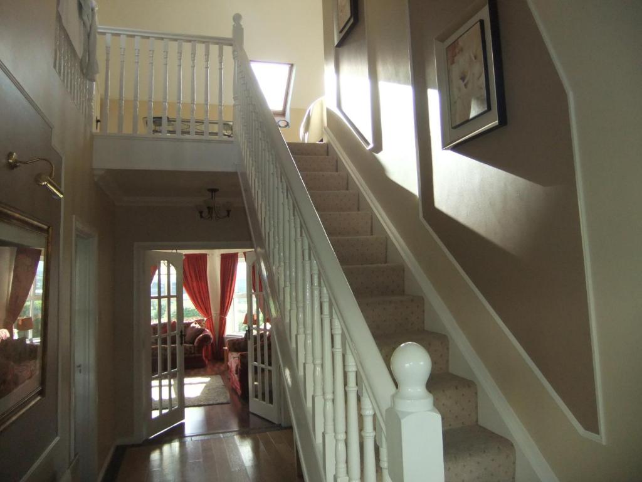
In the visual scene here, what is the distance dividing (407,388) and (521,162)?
117 cm

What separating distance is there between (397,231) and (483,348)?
1.02 meters

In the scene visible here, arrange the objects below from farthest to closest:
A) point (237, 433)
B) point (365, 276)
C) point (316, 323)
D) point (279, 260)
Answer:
point (237, 433), point (365, 276), point (279, 260), point (316, 323)

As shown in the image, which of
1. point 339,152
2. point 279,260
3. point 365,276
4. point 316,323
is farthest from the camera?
point 339,152

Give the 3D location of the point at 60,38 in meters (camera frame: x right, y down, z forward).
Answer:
(-1.45, -1.13, 2.48)

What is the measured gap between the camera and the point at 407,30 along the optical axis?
2645mm

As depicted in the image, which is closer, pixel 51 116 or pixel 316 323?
pixel 316 323

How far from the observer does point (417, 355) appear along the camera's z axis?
34.9 inches

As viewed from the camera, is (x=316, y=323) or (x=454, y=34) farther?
(x=454, y=34)

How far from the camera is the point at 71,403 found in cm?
255

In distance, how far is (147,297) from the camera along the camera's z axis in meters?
4.84

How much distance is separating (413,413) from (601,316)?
2.81 ft

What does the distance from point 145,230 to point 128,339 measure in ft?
3.81

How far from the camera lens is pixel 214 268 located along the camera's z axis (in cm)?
1049

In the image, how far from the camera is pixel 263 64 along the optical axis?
6746 mm

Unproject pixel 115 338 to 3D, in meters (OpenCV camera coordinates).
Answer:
(-2.13, 1.01, 4.61)

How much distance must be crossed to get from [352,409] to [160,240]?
411cm

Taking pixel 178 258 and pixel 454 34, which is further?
pixel 178 258

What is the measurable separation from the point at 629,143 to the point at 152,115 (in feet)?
10.6

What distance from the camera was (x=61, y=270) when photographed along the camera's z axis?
242cm

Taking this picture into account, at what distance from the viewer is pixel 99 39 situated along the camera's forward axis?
5.51m

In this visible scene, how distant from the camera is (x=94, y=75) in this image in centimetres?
303

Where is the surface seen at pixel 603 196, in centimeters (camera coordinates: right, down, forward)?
(87, -14, 138)
